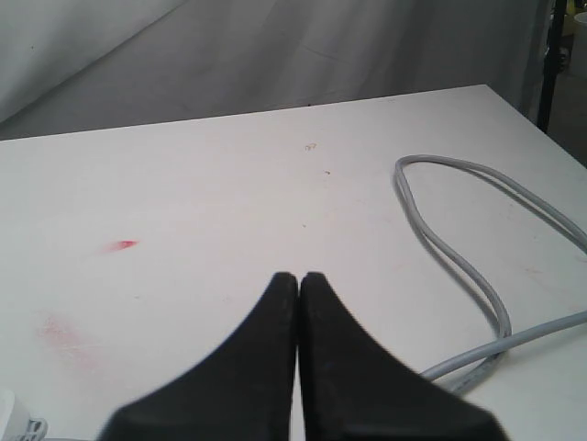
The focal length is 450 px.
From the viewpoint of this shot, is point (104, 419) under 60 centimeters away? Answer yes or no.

Yes.

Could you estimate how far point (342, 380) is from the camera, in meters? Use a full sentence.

Relative to the camera, point (342, 380) sits at a depth of 0.066 meters.

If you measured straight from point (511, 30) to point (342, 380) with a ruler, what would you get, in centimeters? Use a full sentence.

The actual distance between point (511, 30) and point (342, 380) is close to 111.7 centimeters.

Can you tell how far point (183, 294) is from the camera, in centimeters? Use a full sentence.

From the viewpoint of this photo, point (183, 294) is 37.5 centimeters away.

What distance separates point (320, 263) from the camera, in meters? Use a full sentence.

Point (320, 263) sits 0.391 meters from the camera.

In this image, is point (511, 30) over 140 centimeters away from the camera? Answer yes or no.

No.

